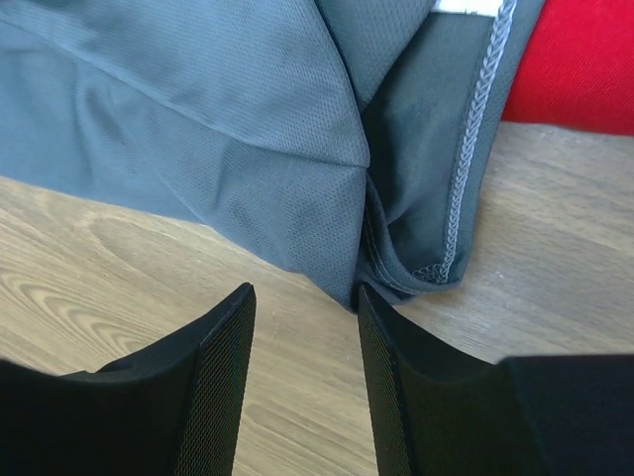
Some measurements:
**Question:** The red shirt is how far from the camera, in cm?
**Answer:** 9.7 centimetres

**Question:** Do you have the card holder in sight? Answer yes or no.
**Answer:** no

